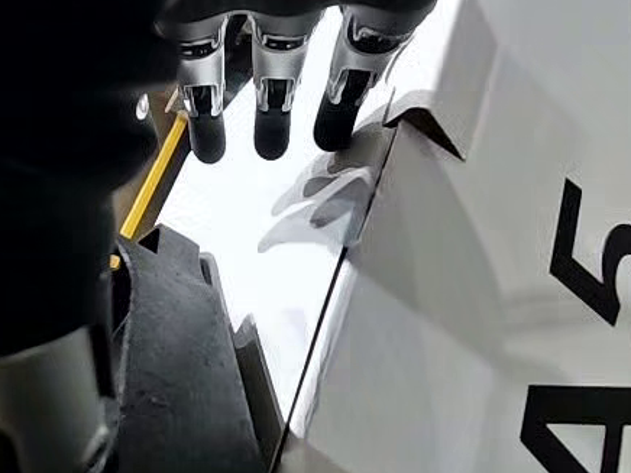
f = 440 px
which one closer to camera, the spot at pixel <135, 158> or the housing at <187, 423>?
The spot at pixel <135, 158>.

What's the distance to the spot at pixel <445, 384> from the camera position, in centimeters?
Somewhere near 13.7 centimeters.

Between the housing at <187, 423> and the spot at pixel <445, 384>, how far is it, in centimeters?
approx 8.1 centimeters

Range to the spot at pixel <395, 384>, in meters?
It's 0.127 meters away.

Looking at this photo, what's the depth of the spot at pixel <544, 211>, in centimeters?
The spot at pixel <544, 211> sits about 17.4 centimeters away.

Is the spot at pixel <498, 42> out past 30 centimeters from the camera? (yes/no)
no

